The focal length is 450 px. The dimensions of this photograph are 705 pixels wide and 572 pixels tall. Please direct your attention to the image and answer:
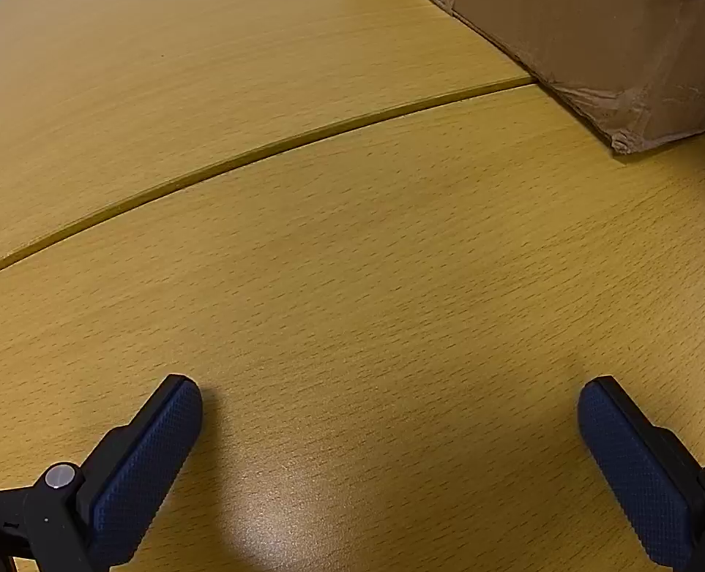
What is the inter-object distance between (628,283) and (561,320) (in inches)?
1.25

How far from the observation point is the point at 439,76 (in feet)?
0.64

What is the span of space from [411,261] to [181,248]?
8.1cm

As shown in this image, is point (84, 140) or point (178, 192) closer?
point (178, 192)

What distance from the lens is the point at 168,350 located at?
0.13 m

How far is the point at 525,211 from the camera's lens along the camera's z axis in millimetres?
152

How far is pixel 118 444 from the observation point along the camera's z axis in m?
0.08

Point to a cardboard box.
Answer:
(617, 36)

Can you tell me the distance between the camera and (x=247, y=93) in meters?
0.20

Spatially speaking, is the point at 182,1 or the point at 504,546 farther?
the point at 182,1

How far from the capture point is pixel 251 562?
0.10 metres

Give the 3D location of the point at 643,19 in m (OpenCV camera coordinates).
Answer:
(0.103, -0.094, 0.114)

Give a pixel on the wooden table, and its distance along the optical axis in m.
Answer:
(323, 220), 0.155 m

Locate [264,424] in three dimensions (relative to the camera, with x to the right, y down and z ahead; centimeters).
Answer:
(-2.5, 3.9, 12.0)

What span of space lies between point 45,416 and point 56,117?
17.8 centimetres

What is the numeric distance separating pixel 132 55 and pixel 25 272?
6.45 inches

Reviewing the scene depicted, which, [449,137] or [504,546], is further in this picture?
[449,137]

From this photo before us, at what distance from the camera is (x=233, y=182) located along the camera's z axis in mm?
168

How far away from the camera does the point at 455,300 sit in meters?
0.14
